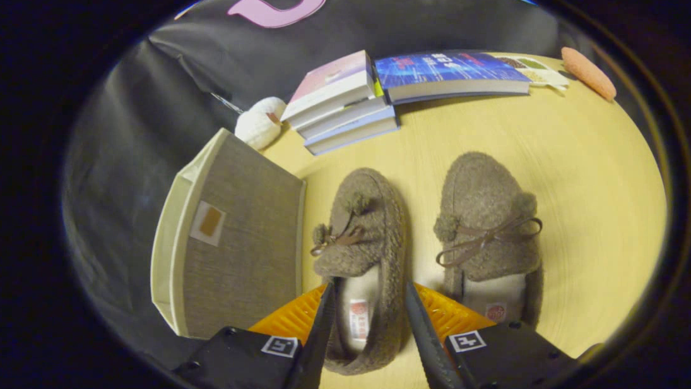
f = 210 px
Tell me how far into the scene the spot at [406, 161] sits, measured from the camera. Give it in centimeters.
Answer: Roughly 28 centimeters.
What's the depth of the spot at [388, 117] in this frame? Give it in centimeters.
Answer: Roughly 30 centimeters.
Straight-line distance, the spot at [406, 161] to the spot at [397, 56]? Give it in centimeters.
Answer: Roughly 32 centimeters.
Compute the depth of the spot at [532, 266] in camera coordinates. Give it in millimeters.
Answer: Roughly 87 millimeters.
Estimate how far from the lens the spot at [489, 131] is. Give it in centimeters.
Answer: Roughly 23 centimeters.
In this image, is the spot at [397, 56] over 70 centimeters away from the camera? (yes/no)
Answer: No.
